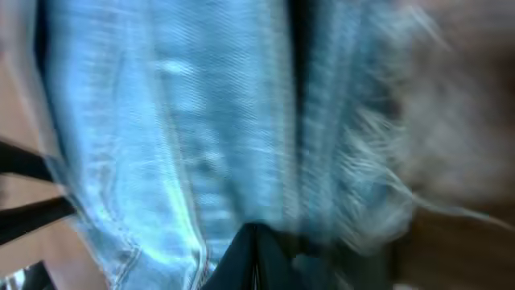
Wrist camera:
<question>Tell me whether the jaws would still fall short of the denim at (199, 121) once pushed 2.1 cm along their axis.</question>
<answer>Yes.</answer>
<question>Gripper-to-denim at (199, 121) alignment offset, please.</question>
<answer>2.5 cm to the left; 3.3 cm up.</answer>
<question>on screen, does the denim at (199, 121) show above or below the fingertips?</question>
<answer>Above.</answer>
